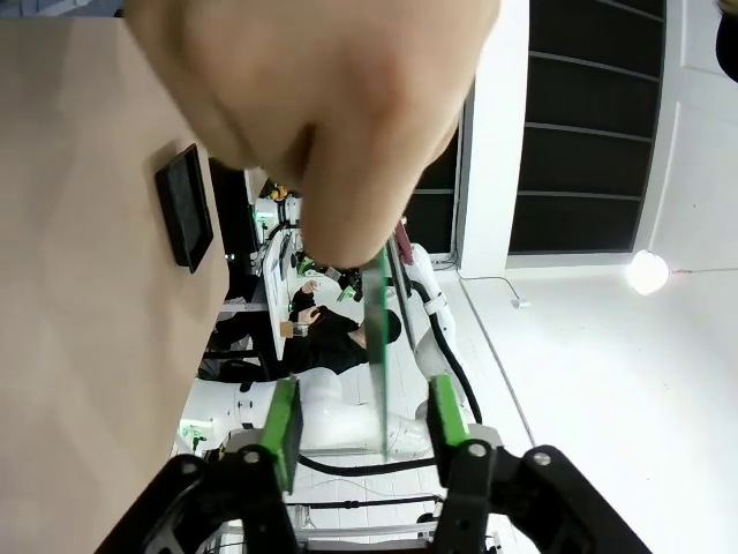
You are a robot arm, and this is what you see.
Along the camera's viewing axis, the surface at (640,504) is two hundred forty-two centimetres out.
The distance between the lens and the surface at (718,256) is three hundred fifty-eight centimetres.
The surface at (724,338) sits three hundred sixty-seven centimetres from the camera.
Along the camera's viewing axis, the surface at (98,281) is forty centimetres out.
